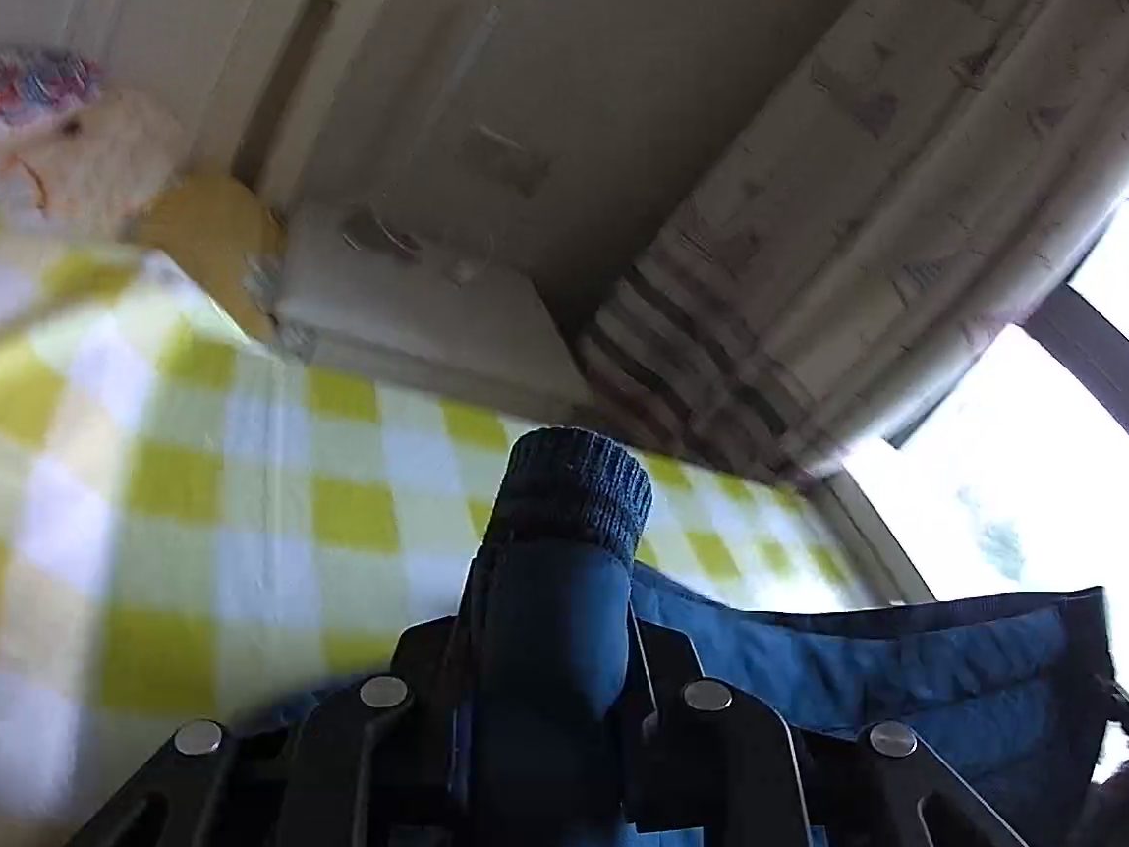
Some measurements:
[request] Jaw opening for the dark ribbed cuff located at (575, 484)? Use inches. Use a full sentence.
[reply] The dark ribbed cuff located at (575, 484) measures 1.1 in across.
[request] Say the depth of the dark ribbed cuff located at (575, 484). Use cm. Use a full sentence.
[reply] Relative to the camera, the dark ribbed cuff located at (575, 484) sits at a depth of 10.5 cm.
